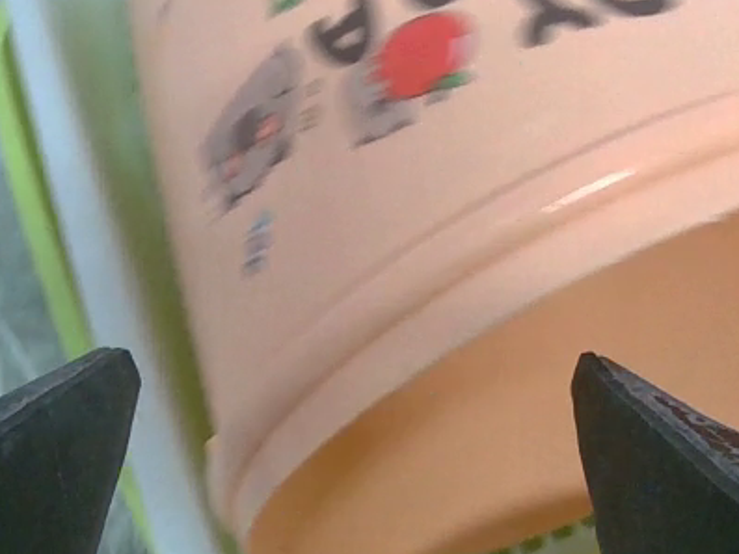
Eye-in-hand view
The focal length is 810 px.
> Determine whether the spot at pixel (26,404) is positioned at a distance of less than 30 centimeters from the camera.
yes
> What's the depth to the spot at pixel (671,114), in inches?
about 5.7 inches
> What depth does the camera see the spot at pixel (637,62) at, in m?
about 0.152 meters
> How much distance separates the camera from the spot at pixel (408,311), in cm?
about 15.0 centimeters
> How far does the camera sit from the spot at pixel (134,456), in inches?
about 8.7 inches
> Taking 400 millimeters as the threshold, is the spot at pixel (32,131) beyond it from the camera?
no
